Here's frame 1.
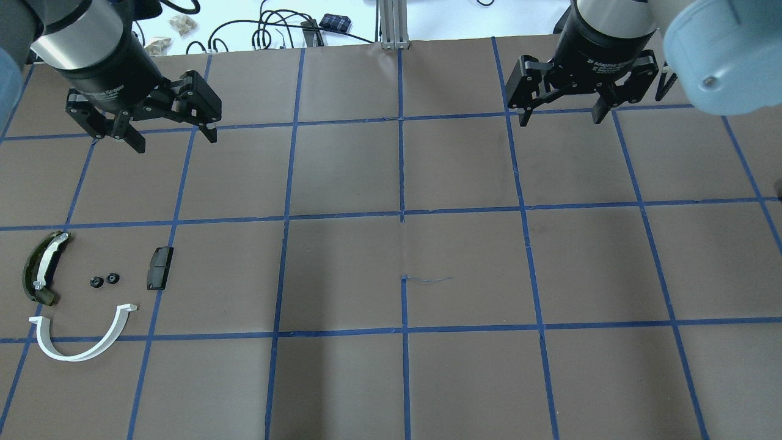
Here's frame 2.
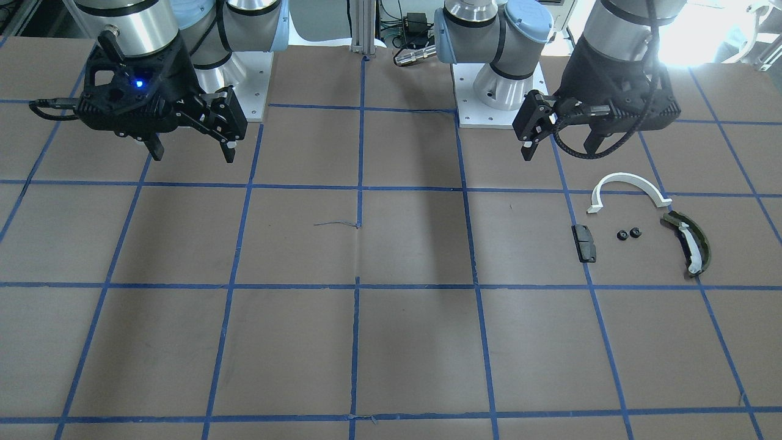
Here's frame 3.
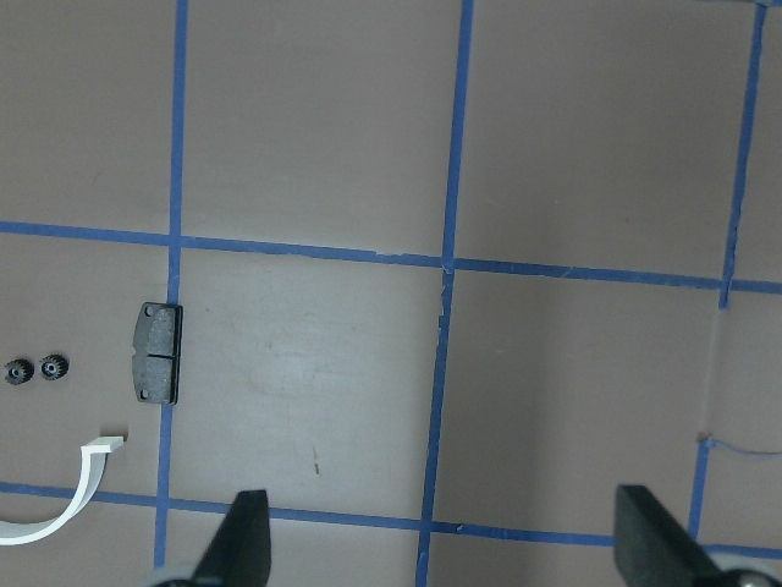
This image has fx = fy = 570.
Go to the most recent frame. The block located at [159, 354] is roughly 42 millimetres across.
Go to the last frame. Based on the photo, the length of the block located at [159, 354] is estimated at 88 millimetres.
